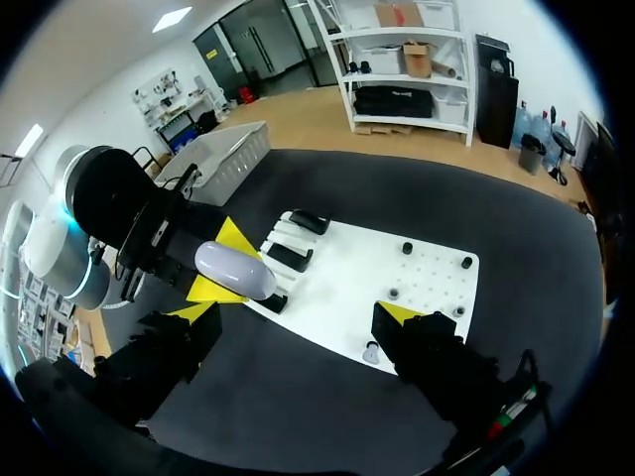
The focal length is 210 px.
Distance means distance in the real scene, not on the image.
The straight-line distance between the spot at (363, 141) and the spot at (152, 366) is 199.0 centimeters.
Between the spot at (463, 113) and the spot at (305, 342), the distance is 195.0 centimeters.
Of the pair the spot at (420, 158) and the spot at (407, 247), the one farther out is the spot at (420, 158).
